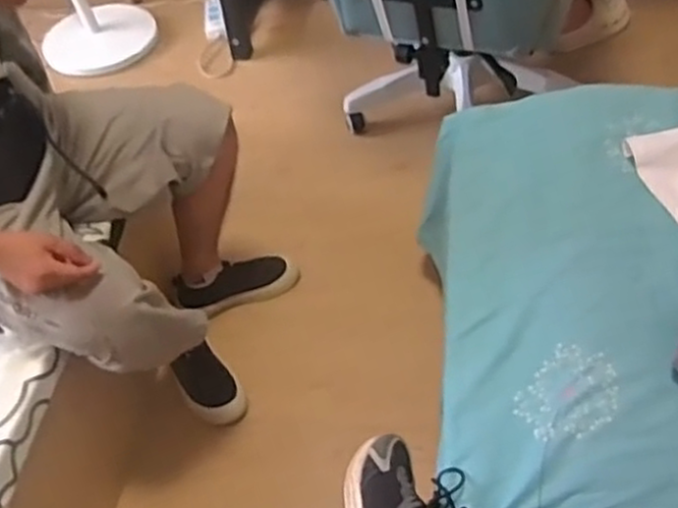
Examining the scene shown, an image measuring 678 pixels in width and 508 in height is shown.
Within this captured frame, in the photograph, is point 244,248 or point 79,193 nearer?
point 79,193

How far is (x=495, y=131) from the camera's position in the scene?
132.1cm

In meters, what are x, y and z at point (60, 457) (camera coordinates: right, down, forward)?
(-0.487, 0.364, 1.300)

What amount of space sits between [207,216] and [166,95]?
0.305 m

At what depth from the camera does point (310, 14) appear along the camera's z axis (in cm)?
257.3

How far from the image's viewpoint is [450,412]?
97.6 centimetres

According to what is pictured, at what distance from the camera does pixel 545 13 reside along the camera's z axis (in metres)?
1.617

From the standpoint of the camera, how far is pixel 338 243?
1.734m

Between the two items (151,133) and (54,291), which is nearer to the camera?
(54,291)

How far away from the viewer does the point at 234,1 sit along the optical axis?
2303 mm

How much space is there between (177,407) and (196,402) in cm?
3.7

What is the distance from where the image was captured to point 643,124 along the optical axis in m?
1.289

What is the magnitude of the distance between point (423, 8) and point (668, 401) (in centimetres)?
107.6

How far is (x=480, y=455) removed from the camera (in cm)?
89.9

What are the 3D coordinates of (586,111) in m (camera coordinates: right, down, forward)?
(0.457, -0.259, 1.310)

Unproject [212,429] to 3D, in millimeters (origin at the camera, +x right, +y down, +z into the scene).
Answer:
(-247, 354, 1436)

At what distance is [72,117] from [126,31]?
144.7cm

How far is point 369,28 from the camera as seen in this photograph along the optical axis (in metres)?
1.719

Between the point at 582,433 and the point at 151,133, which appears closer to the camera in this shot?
the point at 582,433

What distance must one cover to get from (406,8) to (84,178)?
815 mm

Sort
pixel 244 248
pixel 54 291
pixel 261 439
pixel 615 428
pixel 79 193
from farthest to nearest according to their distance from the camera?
1. pixel 244 248
2. pixel 261 439
3. pixel 79 193
4. pixel 54 291
5. pixel 615 428

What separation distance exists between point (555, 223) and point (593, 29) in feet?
4.882

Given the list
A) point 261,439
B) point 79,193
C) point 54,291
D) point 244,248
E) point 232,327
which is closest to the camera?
point 54,291
